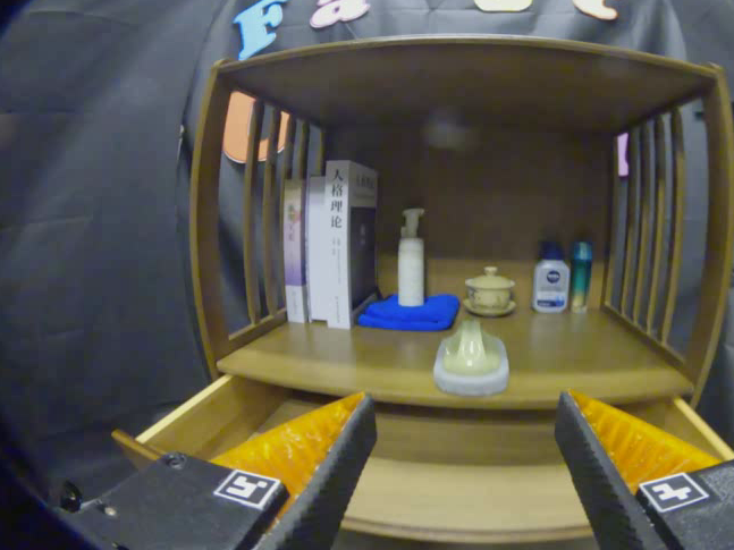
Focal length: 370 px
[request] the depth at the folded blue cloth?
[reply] 53.3 cm
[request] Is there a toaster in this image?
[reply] no
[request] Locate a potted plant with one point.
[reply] not in the image
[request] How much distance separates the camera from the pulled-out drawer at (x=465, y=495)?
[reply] 28.4 cm
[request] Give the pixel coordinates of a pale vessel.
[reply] (x=471, y=358)
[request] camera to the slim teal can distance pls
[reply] 55.0 cm
